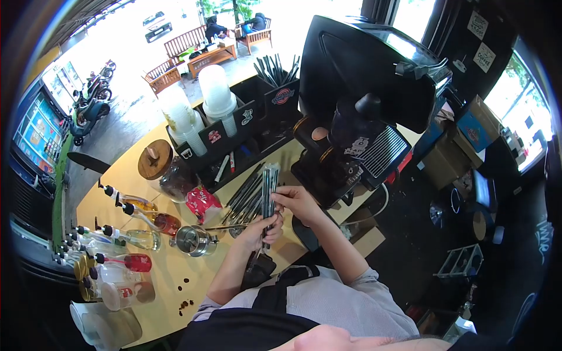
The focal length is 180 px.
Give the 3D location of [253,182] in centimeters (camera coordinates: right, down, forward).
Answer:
(-10.6, 0.5, 59.8)

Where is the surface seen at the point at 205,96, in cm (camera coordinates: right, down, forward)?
(-19.4, -20.8, 37.7)

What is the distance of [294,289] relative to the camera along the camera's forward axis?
302mm

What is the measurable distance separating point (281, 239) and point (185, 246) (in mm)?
292

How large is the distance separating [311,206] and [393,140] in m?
0.467

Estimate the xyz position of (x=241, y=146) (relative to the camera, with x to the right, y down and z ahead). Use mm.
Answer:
(-159, -129, 648)

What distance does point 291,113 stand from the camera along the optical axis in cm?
67.2

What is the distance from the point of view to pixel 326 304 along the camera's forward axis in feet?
0.798

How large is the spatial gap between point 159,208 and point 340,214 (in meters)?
0.658

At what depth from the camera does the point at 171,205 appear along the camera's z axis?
0.557 m

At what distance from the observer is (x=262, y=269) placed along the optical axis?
492mm

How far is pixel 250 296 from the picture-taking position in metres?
0.292

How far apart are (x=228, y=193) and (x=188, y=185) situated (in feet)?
0.454

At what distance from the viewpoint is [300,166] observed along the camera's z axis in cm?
60.3

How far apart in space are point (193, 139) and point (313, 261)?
0.589m

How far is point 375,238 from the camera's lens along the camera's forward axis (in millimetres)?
1209

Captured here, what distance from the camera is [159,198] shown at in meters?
0.572

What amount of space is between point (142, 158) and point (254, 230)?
1.261 ft
